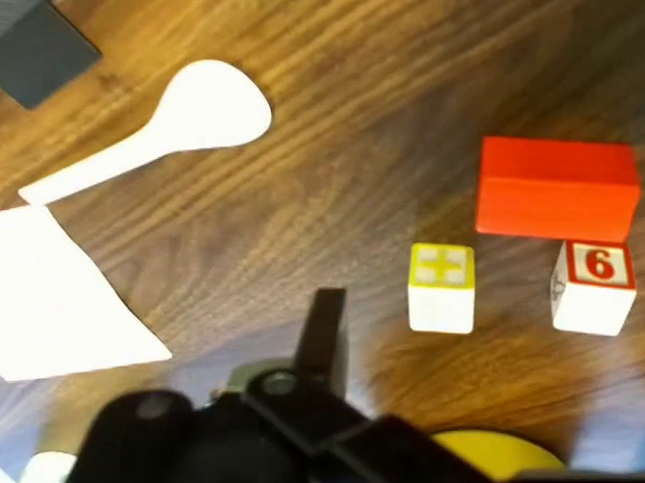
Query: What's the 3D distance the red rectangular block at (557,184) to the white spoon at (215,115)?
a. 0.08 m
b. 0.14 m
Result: b
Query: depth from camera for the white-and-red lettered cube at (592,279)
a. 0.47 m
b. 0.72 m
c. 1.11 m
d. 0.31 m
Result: d
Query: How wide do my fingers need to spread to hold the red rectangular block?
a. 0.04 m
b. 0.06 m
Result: a
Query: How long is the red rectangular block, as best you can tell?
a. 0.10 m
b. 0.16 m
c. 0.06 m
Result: c
